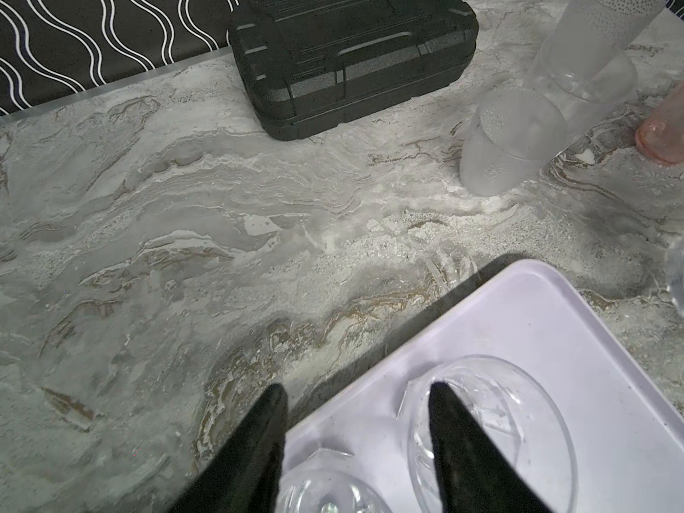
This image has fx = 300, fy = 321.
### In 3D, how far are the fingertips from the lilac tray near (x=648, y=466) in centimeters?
27.4

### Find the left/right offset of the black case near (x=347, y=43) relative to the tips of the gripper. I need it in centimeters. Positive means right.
-1.2

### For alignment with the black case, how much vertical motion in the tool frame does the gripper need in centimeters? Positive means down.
-10.3

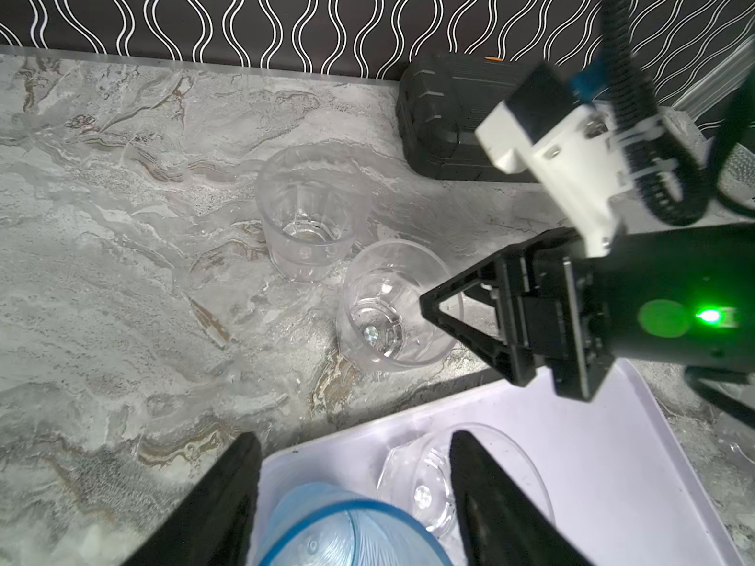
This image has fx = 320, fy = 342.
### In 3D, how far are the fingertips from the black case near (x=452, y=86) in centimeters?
36.9

